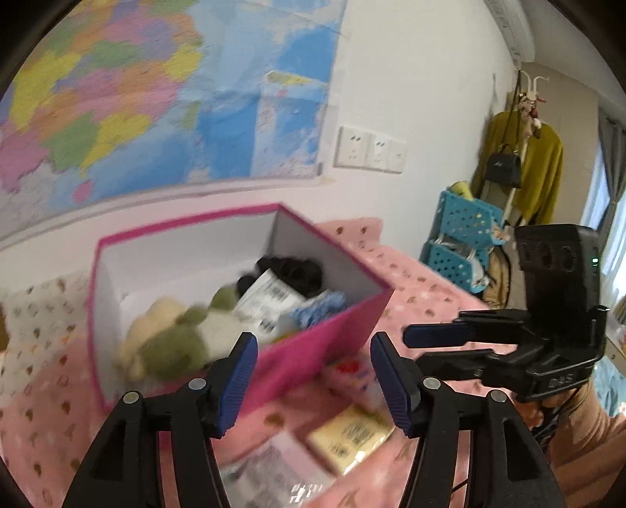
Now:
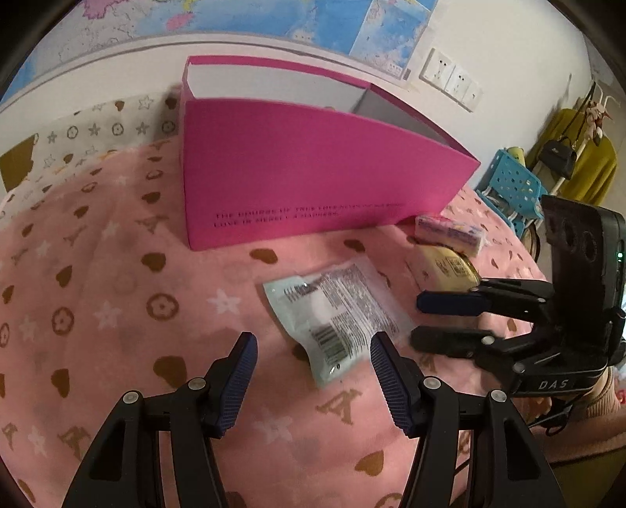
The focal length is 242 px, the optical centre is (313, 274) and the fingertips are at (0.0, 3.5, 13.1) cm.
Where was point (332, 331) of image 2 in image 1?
[256, 504]
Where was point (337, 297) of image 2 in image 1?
[258, 480]
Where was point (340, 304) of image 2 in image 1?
[261, 485]
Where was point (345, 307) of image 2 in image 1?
[265, 486]
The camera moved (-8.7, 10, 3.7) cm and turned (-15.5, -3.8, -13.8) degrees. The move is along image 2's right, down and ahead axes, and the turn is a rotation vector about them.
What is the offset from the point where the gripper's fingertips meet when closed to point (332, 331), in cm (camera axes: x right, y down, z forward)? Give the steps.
In image 1: (256, 504)
Lens distortion: too large to triangulate
Depth by eye ~ 13.5 cm
Right of the camera = (x - centre x) * depth / focal length = (332 - 313) * 13.5 / 242 = 1.1 cm
Down from the camera = (y - centre y) * depth / focal length = (331 - 274) * 13.5 / 242 = 3.2 cm
From the fingertips = (right, down, depth) - fingertips = (1.1, 3.2, 13.5) - (0.0, 3.5, 13.1) = (1.1, -0.3, 0.4) cm
Would closing now pinch that exact spot? yes
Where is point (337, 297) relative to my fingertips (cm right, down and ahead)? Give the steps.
In image 1: (258, 480)
Lens distortion: too large to triangulate
Depth by eye ~ 15.3 cm
Right of the camera = (x - centre x) * depth / focal length = (337 - 313) * 15.3 / 242 = 1.5 cm
Down from the camera = (y - centre y) * depth / focal length = (297 - 274) * 15.3 / 242 = 1.5 cm
From the fingertips = (right, down, depth) - fingertips = (1.5, 1.5, 15.3) - (0.0, 3.5, 13.1) = (1.5, -2.0, 2.2) cm
Would closing now pinch that exact spot? no
